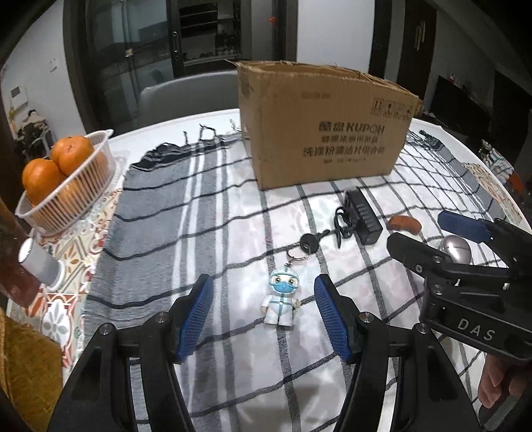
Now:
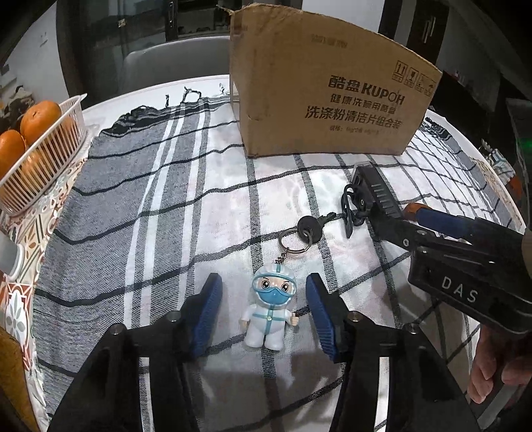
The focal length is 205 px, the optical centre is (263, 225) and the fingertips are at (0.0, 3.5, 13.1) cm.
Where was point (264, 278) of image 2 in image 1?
[276, 276]
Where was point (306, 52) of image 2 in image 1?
[298, 107]
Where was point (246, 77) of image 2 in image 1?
[255, 129]
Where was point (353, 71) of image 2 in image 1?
[337, 115]
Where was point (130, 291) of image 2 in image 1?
[176, 293]
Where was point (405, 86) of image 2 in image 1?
[384, 117]
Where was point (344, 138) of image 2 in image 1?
[336, 167]
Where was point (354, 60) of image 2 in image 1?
[337, 107]
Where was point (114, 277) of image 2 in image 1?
[162, 283]
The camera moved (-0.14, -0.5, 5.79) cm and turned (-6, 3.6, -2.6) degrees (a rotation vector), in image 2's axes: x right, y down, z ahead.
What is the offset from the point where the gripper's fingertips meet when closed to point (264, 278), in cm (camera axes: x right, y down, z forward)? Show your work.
In image 1: (276, 276)
Lens distortion: small
Without the rotation = (276, 276) rotated by (6, -3.6, 2.6) degrees = (261, 254)
Shift in y = 254 - 278 = -24 px
Pixels from centre = 254 - 225 = 29 px
Depth = (focal length × move down - pixels from centre × move ahead) / shift = (205 × (-0.5) - 29 × 5.79) / (-24) = (-102.5 - 167.91) / (-24) = -270.41 / (-24) = 11.3 cm
Right of the camera = (x - centre x) × depth / focal length = (264 - 263) × 11.3 / 205 = 0.1 cm
Down from the camera = (y - centre y) × depth / focal length = (278 - 225) × 11.3 / 205 = 2.9 cm
Offset = (right, down, depth) - fingertips = (0.1, 2.9, 11.3) - (0.0, 3.5, 13.1) = (0.1, -0.6, -1.8) cm
If I closed now, would that point be between the fingertips? yes
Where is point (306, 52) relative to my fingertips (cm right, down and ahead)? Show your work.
In image 1: (298, 107)
Lens distortion: too large to triangulate
Estimated depth ≈ 11.2 cm
Right of the camera ≈ 3.3 cm
Down from the camera ≈ -13.3 cm
Offset = (right, down, depth) - fingertips = (3.3, -13.3, 11.2) - (0.0, 3.5, 13.1) = (3.3, -16.8, -1.9) cm
If I closed now, would that point be between the fingertips? no
